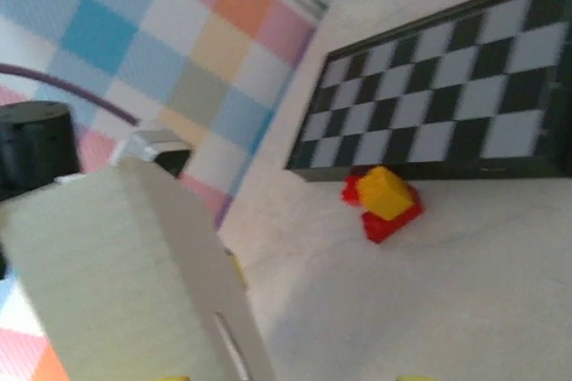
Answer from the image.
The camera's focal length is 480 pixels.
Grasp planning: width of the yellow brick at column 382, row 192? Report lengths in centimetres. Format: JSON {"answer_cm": 4.5}
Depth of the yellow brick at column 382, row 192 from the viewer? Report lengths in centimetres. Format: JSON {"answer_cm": 44.8}
